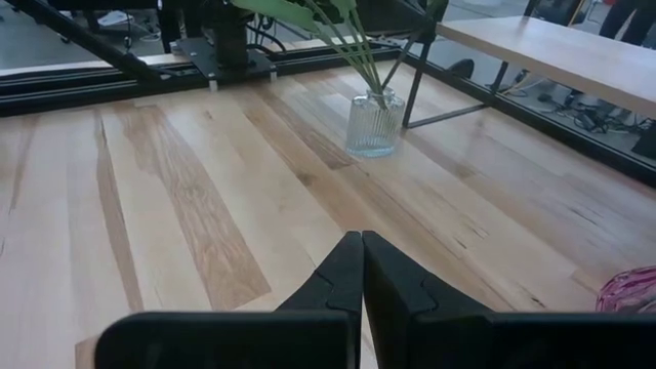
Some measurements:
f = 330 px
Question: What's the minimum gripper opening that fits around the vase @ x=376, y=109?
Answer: 0.066m

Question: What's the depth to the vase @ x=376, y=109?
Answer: 0.397m

